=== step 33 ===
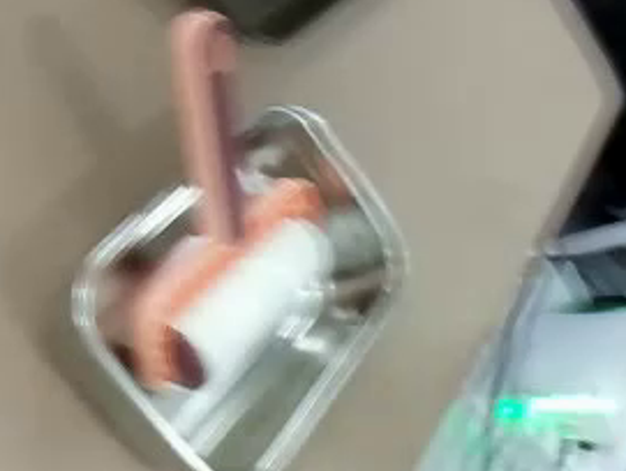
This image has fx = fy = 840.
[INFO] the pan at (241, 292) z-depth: 401 millimetres
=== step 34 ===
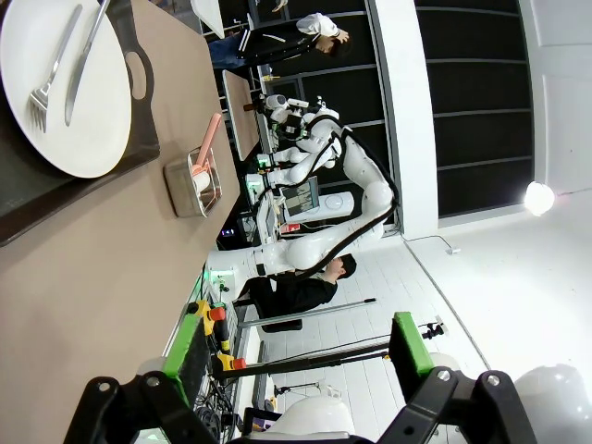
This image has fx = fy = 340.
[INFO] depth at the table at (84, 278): 312 millimetres
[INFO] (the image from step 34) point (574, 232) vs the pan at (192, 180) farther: point (574, 232)
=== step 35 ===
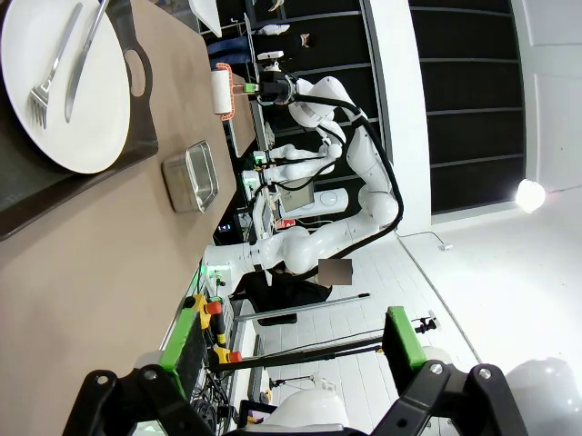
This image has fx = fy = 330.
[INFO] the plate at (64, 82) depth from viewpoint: 282 millimetres
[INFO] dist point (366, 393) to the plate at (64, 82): 2929 millimetres
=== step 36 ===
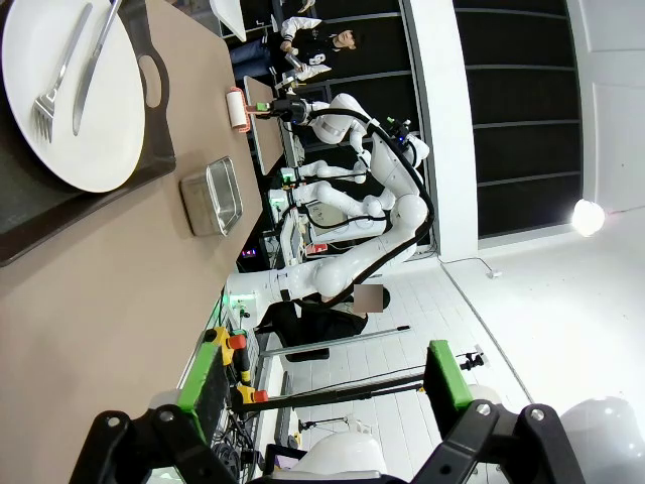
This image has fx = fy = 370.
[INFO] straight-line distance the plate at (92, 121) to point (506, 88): 5253 millimetres
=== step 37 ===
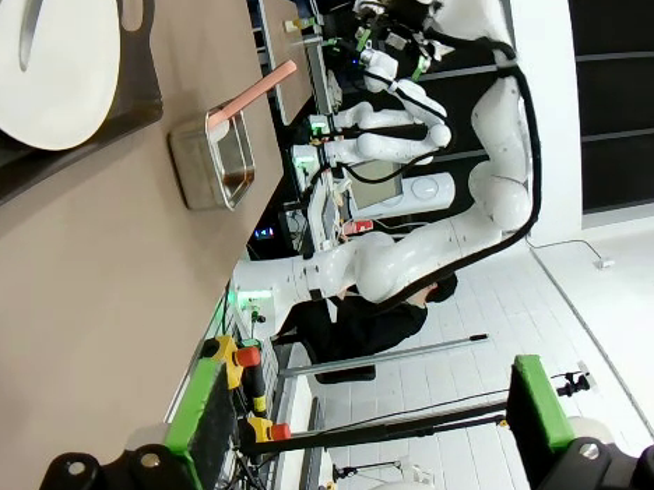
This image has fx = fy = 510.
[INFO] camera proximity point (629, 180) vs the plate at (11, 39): the plate at (11, 39)
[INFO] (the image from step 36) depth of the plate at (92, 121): 322 millimetres
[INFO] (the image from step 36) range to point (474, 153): 4568 millimetres
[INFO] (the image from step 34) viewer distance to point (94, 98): 348 millimetres
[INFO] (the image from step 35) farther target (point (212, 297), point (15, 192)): point (212, 297)
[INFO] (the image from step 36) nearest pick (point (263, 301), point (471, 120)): point (263, 301)
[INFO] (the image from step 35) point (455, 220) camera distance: 4991 millimetres
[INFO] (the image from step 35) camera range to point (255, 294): 2627 millimetres
